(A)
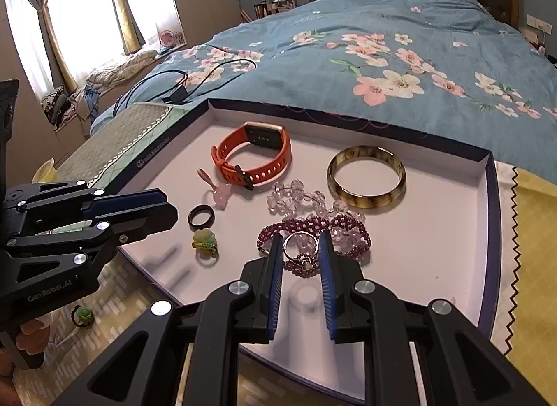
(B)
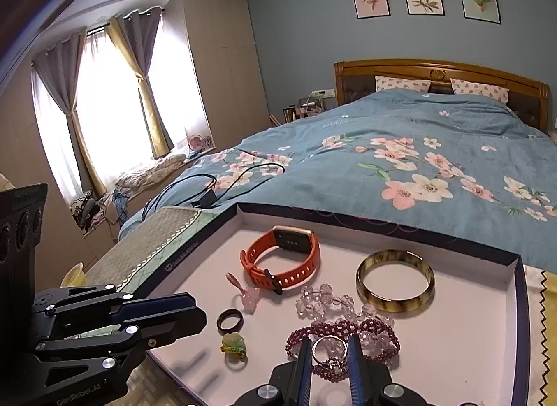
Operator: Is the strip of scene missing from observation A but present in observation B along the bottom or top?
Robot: top
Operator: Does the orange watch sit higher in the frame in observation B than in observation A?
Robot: no
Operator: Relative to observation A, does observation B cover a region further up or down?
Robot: up
